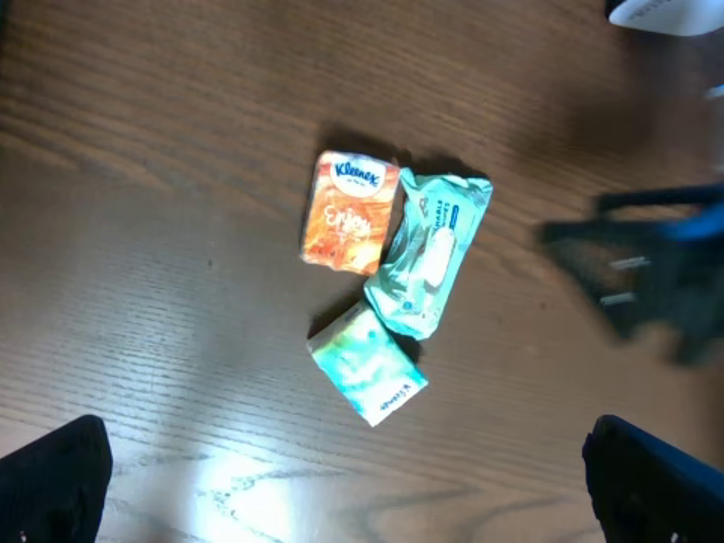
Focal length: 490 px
The surface at <438, 353> lies at roughly 381 millimeters from the camera.
Seen from the camera, the surface at <696, 299> lies at a depth of 229 millimeters.
The surface at <536, 356> is at a depth of 401 millimeters.
The camera depth at the surface at <269, 401> is 356 millimeters.
